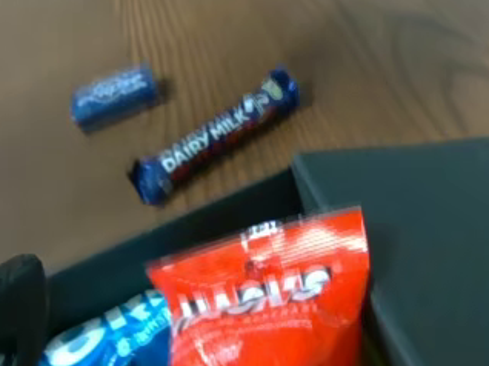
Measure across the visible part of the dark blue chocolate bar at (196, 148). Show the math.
Real span ≈ 14.4 cm
Edge pixels: (137, 189), (293, 81)
Span in the image = √((293 − 137)² + (189 − 81)²) = 190 px
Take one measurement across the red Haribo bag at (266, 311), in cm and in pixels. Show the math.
Real span ≈ 8.1 cm
Edge pixels: (173, 326), (363, 296)
Span in the image = √((363 − 173)² + (326 − 296)²) = 192 px
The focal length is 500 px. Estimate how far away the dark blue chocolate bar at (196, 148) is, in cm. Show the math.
Distance = focal length × real span ÷ span in the image = 500 × 14.4 ÷ 190 = 37.9 cm
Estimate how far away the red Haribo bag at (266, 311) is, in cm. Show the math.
Distance = focal length × real span ÷ span in the image = 500 × 8.1 ÷ 192 = 21.1 cm
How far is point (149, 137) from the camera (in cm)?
42.6
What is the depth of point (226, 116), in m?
0.38
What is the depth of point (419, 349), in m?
0.18
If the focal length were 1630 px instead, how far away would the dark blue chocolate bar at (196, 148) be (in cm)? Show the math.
Distance = focal length × real span ÷ span in the image = 1630 × 14.4 ÷ 190 = 123.5 cm
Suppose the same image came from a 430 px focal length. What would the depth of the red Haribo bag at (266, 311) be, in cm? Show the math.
Distance = focal length × real span ÷ span in the image = 430 × 8.1 ÷ 192 = 18.1 cm
